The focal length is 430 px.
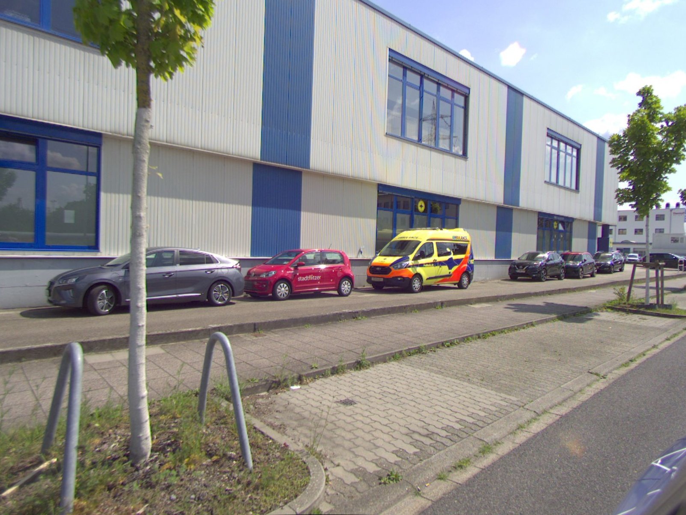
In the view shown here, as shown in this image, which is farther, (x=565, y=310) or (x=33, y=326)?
(x=565, y=310)

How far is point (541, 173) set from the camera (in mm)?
27175

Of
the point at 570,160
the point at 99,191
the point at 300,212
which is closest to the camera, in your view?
the point at 99,191

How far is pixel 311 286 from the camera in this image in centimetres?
1262

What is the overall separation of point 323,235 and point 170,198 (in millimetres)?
5738

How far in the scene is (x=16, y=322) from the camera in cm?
756

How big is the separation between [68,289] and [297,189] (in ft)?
26.3

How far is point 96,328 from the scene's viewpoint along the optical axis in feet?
23.4

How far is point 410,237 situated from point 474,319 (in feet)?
25.8

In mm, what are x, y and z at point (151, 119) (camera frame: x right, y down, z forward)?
(-1169, -810, 2535)

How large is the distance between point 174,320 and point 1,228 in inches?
190

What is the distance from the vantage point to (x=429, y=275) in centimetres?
1586

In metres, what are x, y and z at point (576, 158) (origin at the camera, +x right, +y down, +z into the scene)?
(17.35, -7.09, 32.40)

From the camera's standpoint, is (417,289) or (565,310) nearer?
(565,310)

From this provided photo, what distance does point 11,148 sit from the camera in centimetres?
1403

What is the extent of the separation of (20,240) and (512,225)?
23787 mm

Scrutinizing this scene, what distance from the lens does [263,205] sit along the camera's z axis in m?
13.8

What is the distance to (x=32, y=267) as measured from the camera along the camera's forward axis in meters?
9.54

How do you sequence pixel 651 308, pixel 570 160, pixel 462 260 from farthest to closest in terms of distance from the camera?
pixel 570 160, pixel 462 260, pixel 651 308

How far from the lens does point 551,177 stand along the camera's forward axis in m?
28.9

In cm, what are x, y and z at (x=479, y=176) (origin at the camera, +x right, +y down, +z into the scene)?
(697, -399, 2215)

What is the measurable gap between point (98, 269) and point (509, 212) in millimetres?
22378

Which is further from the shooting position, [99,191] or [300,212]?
[300,212]
